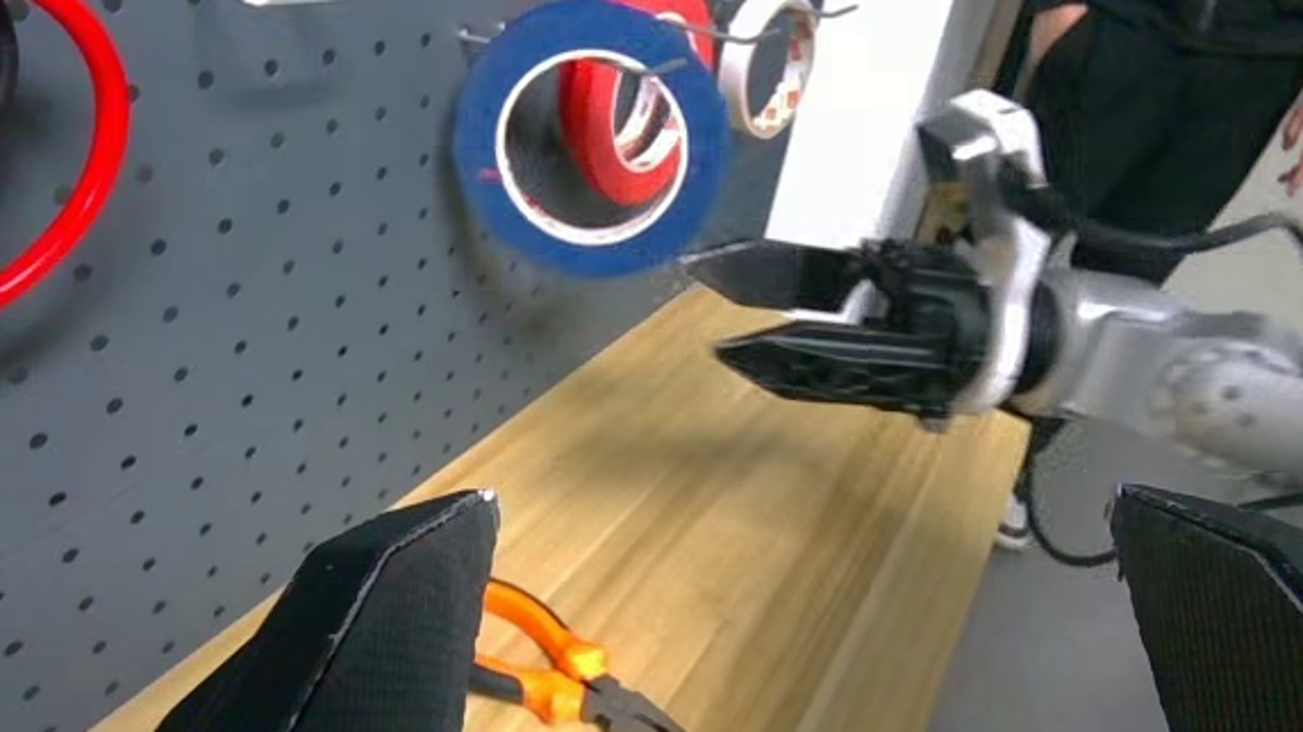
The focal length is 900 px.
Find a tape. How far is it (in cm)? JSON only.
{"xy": [558, 32], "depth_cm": 36.0}
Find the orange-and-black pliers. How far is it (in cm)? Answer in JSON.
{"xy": [569, 692], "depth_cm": 37.2}
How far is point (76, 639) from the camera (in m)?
0.305
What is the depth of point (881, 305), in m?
0.367
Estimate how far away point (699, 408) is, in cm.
57.0
